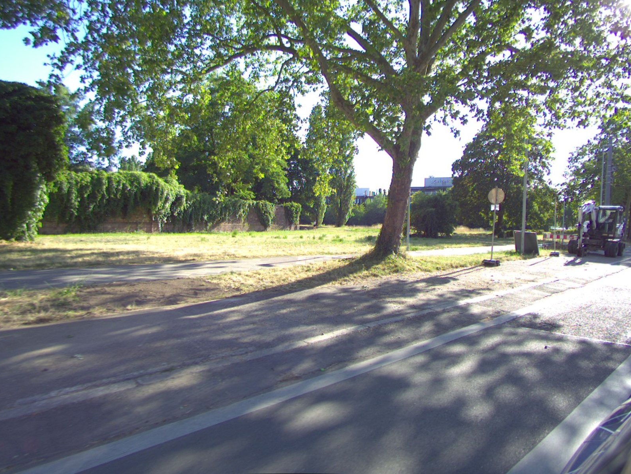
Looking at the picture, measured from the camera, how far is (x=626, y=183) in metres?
45.3

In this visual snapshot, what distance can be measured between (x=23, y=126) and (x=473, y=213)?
55304mm

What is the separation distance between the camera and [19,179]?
12940 millimetres

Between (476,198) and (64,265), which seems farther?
(476,198)

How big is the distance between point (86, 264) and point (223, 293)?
16.5ft

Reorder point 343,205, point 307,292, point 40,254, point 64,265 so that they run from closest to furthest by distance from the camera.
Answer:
point 307,292, point 64,265, point 40,254, point 343,205

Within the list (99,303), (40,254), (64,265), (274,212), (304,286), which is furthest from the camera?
(274,212)

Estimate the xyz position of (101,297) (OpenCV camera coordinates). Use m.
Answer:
(-3.72, 1.01, 6.64)

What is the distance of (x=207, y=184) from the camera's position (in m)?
43.5

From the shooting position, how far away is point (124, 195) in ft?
93.3

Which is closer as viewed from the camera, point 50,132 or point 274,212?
point 50,132

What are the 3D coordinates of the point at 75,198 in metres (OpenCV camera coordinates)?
(-16.12, -2.47, 25.41)

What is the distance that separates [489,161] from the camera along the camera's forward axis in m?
48.7

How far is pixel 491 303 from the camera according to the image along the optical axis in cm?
824

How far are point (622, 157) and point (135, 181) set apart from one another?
160 feet

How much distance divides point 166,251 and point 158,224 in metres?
19.9

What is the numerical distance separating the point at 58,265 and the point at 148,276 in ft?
9.37

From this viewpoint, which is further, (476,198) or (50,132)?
(476,198)

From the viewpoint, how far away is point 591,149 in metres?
46.0

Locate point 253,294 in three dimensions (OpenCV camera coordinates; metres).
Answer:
(-1.24, 1.11, 7.78)

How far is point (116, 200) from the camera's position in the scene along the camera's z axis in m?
28.0

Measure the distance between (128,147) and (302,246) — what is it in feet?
29.2

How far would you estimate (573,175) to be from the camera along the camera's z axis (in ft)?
160
